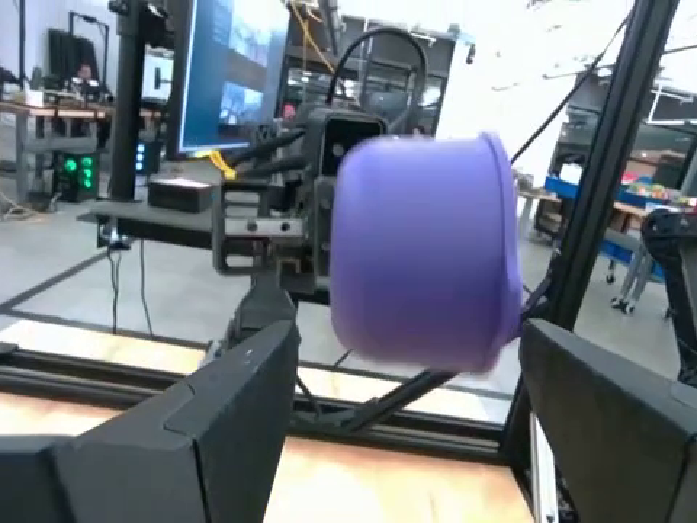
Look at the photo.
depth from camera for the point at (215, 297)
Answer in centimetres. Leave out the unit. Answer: 313.1
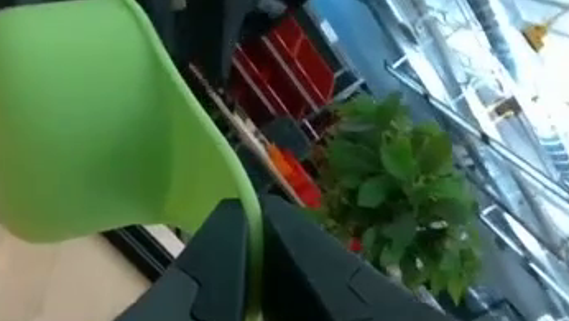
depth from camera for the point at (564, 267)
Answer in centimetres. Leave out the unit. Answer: 517.4
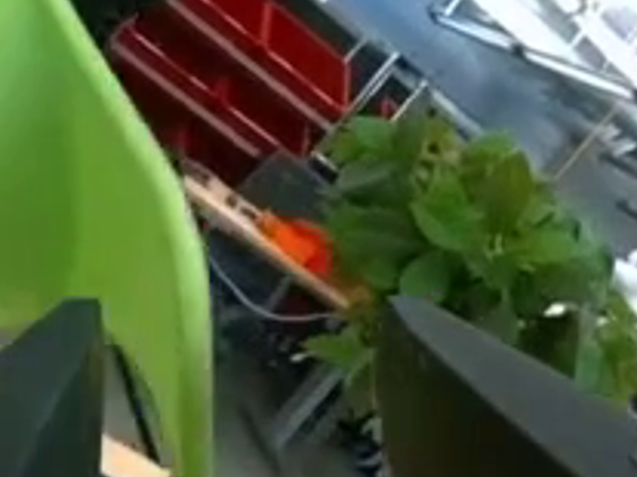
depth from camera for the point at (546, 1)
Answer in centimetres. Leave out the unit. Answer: 476.9
